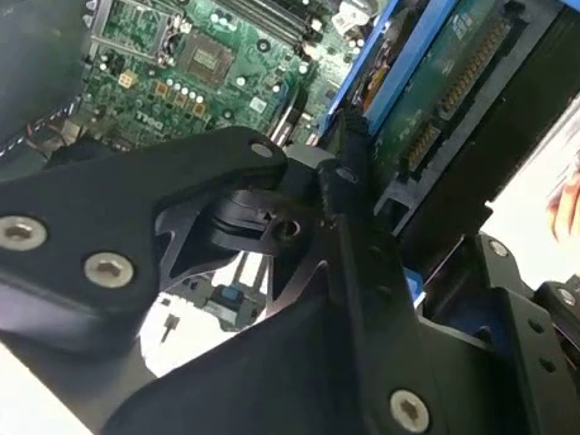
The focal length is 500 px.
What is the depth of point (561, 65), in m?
0.097
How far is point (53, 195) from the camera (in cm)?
7.2
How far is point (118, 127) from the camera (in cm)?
47.5
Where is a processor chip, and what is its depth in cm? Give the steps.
Location: (207, 61)
Edge pixels: (184, 49), (226, 69)
Size in the image = √((226 - 184)² + (69 - 49)²) = 47 px
True size ≈ 3.9 cm
Distance from the camera = focal length × true size / size in the image = 500 × 3.9 / 47 = 41.5 cm
